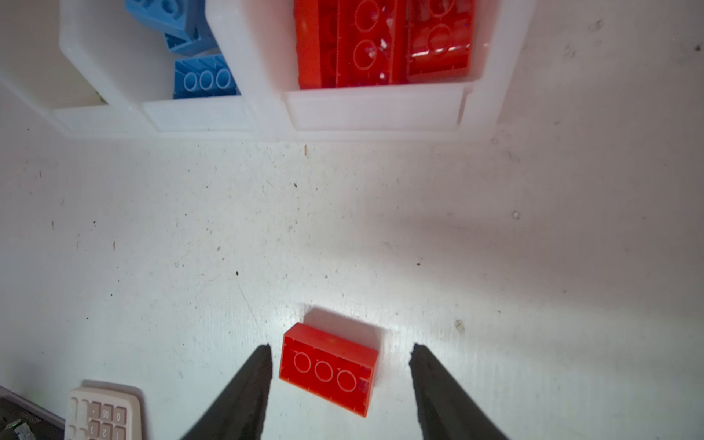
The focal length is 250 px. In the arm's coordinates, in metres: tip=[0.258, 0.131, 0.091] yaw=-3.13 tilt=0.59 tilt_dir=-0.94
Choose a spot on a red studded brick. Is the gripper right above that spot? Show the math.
Red studded brick: pixel (327, 369)
Where the gripper would land: (378, 295)
Gap right in the picture: about -0.029 m
Gap up in the picture: about -0.043 m
Picture right, in the arm's axes = (cos(yaw), sin(yaw)) = (cos(-3.13), sin(-3.13)) = (-1.000, -0.012)
Picture up, in the arm's axes = (-sin(yaw), cos(yaw)) = (0.012, -1.000)
Move = gap right * picture right + gap up * picture up = -0.029 * (-1.000, -0.012) + (-0.043) * (0.012, -1.000) = (0.028, 0.043) m
Target = tip + move = (0.258, 0.131) + (0.028, 0.043) = (0.286, 0.174) m
Distance to move = sqrt(0.028^2 + 0.043^2) = 0.051 m
Lined up (within 0.02 m)? 0.051 >= 0.02, so no
